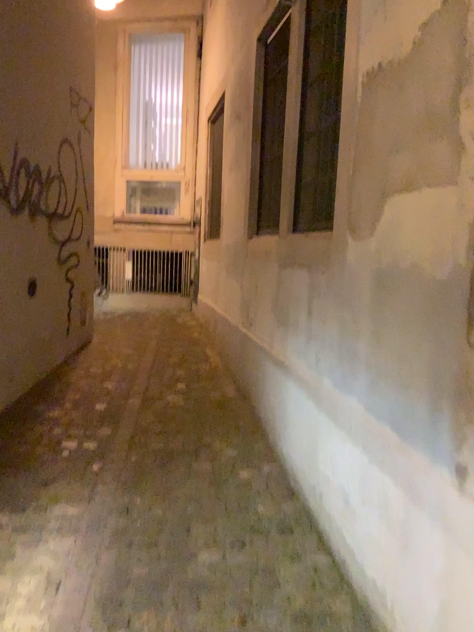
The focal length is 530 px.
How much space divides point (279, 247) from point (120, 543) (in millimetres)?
1609

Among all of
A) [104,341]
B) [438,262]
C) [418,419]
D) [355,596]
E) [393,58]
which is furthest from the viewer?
[104,341]

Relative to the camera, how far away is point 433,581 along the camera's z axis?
133 centimetres

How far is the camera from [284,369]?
263 cm

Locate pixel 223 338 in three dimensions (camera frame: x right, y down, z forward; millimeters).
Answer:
(-102, 177, 4184)

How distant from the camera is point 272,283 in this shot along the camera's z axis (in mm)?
2944

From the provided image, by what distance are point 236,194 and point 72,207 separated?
1.38 metres

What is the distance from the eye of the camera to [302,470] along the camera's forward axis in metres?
2.35

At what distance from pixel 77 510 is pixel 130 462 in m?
0.45

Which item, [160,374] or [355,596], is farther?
[160,374]

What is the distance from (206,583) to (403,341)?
42.3 inches

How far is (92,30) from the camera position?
486cm

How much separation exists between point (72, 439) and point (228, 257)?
1.84 meters

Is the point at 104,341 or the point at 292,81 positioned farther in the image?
the point at 104,341

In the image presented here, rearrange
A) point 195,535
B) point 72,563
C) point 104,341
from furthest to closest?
1. point 104,341
2. point 195,535
3. point 72,563

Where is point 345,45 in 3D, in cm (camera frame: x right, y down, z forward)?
(41, -101, 199)

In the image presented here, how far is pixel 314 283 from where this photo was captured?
90.0 inches

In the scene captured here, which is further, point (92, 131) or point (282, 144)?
point (92, 131)

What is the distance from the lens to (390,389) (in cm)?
158

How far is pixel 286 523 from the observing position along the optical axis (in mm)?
2169

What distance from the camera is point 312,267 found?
233cm

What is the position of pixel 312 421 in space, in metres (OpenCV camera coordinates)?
(0.31, 0.44, 2.22)

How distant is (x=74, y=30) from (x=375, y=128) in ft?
11.0
